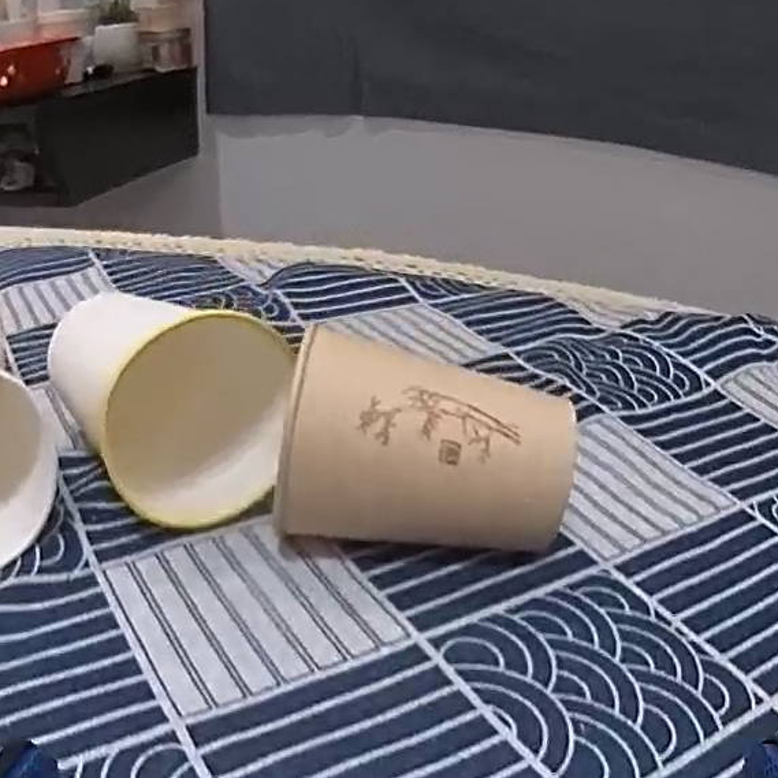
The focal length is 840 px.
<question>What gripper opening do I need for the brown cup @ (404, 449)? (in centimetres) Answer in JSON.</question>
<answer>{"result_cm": 5.5}</answer>
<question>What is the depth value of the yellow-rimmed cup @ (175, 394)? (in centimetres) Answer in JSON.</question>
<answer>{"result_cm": 26.2}</answer>
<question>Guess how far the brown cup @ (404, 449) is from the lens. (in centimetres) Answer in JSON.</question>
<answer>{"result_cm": 24.0}</answer>
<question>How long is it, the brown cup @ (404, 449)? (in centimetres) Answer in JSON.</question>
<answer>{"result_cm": 8.5}</answer>
